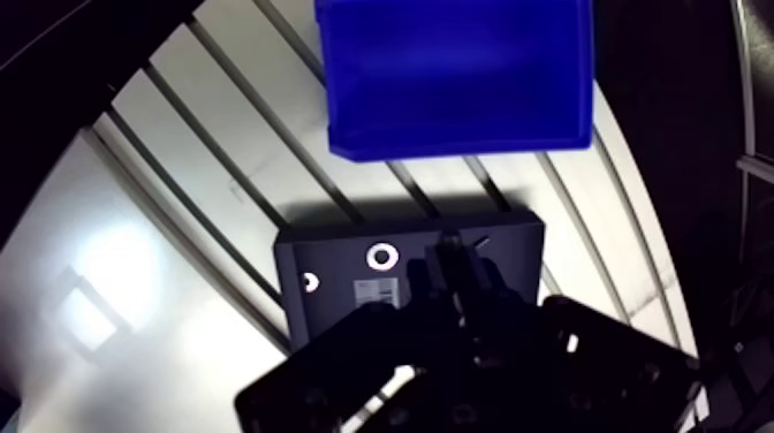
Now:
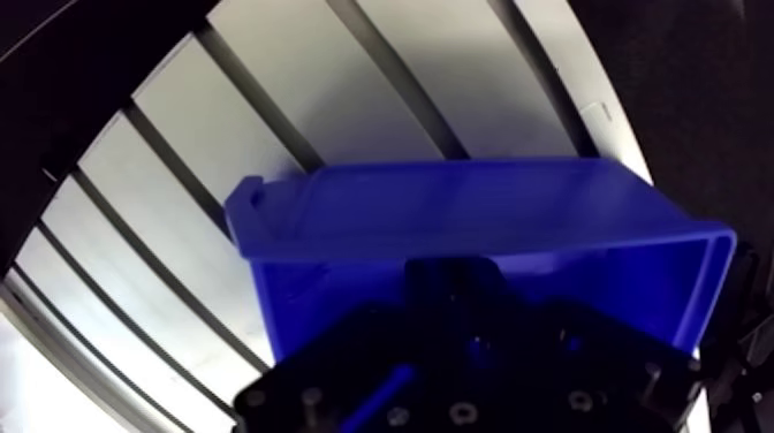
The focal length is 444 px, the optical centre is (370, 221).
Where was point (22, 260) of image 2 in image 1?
[118, 101]
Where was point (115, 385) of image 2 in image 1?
[177, 213]
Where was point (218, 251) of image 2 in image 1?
[289, 65]
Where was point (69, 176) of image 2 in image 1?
[183, 24]
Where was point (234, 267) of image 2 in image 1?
[298, 76]
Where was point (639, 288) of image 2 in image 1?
[557, 60]
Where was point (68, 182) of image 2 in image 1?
[181, 28]
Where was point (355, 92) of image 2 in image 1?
out of view
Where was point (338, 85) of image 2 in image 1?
out of view
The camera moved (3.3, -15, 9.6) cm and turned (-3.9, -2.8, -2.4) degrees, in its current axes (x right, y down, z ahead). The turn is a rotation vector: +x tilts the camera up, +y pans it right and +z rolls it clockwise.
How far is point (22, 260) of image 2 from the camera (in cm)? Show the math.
Same point in image 1: (118, 101)
Lens distortion: too large to triangulate
Estimated depth ≈ 21.1 cm
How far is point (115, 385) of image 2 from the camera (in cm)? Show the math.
Same point in image 1: (177, 213)
Lens distortion: too large to triangulate
Estimated depth ≈ 25.3 cm
